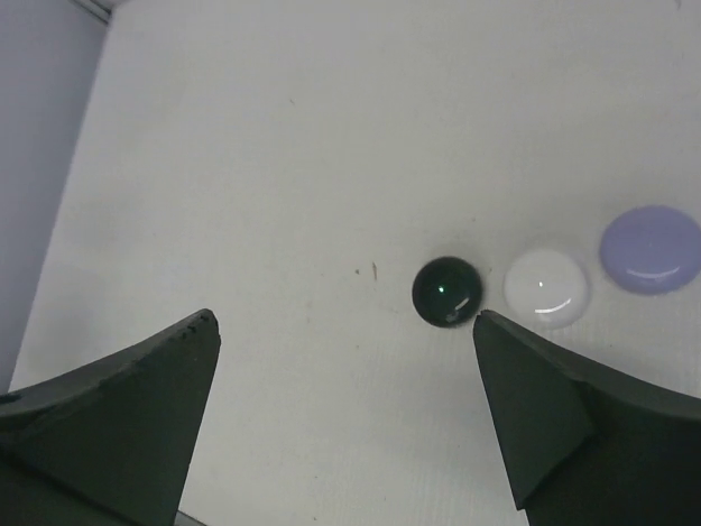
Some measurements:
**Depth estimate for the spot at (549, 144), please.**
30.3 centimetres.

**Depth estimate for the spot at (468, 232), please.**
31.9 centimetres.

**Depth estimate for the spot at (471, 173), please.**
33.0 centimetres.

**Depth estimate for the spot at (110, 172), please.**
65.5 centimetres.

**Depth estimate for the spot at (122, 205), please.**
60.7 centimetres.

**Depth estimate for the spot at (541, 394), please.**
10.0 centimetres.

